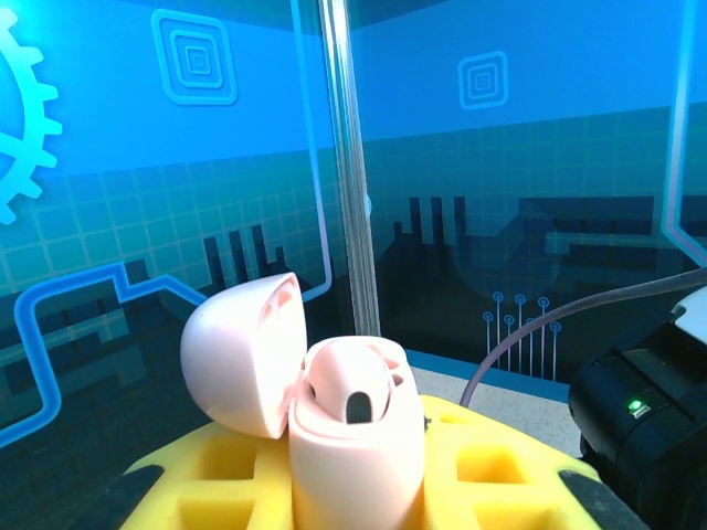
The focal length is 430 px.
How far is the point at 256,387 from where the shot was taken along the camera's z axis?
6.5 centimetres

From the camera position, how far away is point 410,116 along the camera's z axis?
73.1 cm

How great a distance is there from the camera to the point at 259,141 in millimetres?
670

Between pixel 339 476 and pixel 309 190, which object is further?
pixel 309 190

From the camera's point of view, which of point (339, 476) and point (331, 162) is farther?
point (331, 162)

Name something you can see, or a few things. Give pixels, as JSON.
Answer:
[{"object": "case", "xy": [354, 442]}]

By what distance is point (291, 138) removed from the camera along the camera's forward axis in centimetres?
72.3

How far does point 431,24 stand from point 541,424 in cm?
61.7

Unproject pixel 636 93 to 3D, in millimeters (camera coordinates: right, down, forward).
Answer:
(356, -215, 534)

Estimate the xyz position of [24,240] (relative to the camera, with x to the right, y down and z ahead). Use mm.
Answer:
(-343, -25, 444)

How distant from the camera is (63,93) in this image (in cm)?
46.3

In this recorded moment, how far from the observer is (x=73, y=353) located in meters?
0.485

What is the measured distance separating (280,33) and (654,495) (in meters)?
0.736

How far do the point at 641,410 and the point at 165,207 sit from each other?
21.58 inches

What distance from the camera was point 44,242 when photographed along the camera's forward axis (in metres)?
0.458

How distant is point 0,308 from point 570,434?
683mm

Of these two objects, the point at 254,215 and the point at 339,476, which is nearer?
the point at 339,476

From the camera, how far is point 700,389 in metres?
0.159
